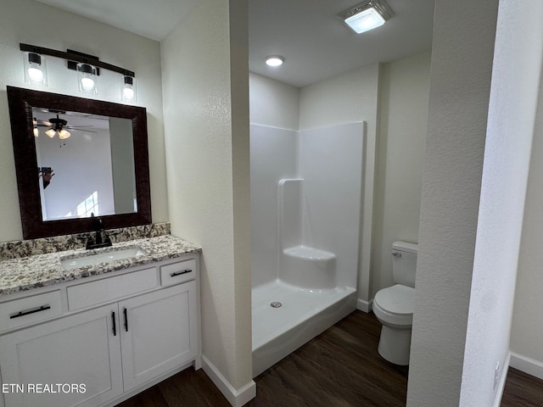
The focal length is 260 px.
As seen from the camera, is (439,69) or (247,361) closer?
(439,69)

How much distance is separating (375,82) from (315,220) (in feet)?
4.97

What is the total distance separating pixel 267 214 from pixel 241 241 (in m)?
1.32

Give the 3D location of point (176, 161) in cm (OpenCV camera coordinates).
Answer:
(-74, -33, 201)

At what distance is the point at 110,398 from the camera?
149 cm

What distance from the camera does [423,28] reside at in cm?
183

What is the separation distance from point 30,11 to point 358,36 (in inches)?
85.2

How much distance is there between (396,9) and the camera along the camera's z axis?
1.62 m

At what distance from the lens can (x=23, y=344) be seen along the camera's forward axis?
1228 mm

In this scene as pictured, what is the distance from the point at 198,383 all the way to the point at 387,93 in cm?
284

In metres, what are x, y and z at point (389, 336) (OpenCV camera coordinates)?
(0.89, 1.00, 1.95)

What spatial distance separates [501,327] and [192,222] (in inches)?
78.0

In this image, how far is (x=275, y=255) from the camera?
2.94 meters

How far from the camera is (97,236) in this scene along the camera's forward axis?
1808 mm

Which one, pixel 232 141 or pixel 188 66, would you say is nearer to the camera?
pixel 232 141

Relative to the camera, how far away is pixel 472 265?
0.70 meters

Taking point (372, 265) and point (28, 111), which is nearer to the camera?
point (28, 111)

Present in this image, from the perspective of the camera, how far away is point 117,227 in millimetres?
1975

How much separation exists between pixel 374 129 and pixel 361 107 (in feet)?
0.88

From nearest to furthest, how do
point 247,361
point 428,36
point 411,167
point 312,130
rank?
point 247,361, point 428,36, point 411,167, point 312,130

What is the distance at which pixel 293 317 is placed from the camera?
2.32 m

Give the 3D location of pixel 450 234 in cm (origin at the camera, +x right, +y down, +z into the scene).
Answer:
(50, 9, 72)

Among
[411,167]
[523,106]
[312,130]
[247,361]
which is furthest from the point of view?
[312,130]
